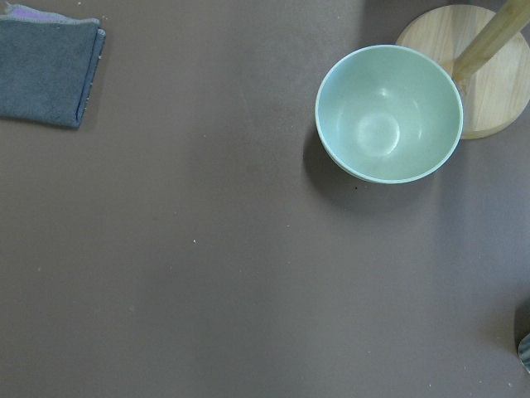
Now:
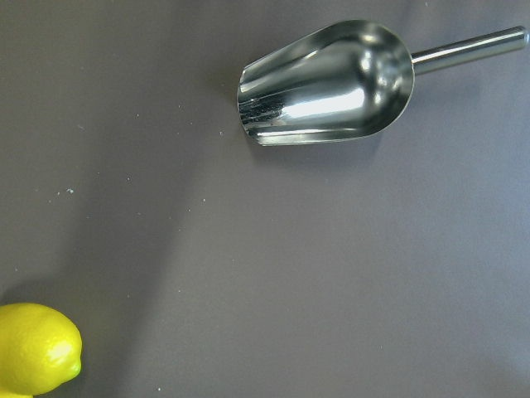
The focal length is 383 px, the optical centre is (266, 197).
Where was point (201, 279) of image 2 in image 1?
out of view
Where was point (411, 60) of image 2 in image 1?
out of view
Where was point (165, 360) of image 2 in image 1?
out of view
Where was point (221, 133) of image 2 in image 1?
[510, 385]
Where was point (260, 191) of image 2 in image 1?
out of view
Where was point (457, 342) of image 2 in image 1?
out of view
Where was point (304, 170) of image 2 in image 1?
out of view
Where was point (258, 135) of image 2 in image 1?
out of view
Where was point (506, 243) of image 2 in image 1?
out of view
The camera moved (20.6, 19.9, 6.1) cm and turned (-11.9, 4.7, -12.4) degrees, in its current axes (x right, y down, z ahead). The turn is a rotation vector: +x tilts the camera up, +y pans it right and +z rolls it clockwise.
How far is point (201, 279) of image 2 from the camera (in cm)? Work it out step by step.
In image 1: out of view, so can't triangulate
Estimated depth ~ 35.4 cm
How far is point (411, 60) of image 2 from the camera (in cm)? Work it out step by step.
In image 1: out of view, so can't triangulate
Estimated depth ~ 30.8 cm
